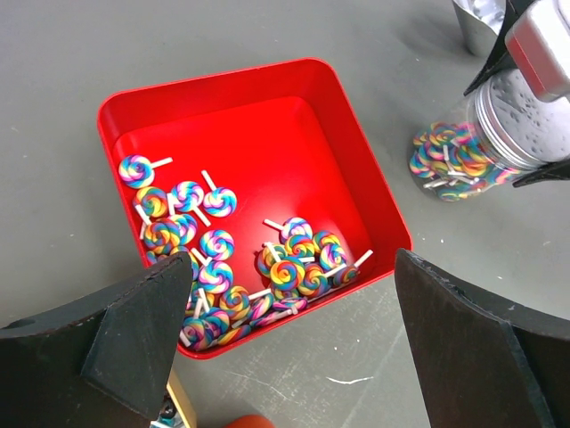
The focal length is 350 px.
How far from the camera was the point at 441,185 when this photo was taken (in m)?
0.332

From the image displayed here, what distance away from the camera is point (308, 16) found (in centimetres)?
36.6

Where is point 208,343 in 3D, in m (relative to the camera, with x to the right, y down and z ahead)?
(-0.057, 0.091, 0.244)

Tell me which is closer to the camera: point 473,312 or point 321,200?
point 473,312

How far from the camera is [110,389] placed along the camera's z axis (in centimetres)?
8.5

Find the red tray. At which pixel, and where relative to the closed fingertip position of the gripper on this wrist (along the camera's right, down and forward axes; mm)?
(267, 99), offset (-21, -125, 171)

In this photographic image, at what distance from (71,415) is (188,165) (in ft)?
0.767

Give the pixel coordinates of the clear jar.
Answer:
(451, 166)

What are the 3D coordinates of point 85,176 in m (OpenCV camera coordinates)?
(-0.161, -0.030, 0.271)

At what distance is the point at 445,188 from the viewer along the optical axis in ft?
1.082

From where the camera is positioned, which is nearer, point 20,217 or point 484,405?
point 484,405

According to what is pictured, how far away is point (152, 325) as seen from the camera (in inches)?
4.28

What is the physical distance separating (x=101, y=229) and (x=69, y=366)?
22.0 centimetres

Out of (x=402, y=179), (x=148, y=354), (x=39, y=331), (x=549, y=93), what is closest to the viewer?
(x=39, y=331)

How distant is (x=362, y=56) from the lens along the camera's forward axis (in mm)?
370

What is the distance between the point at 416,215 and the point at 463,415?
268 mm

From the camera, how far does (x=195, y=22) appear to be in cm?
33.0

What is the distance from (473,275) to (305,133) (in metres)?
0.214

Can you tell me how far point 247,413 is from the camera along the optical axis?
0.852 feet
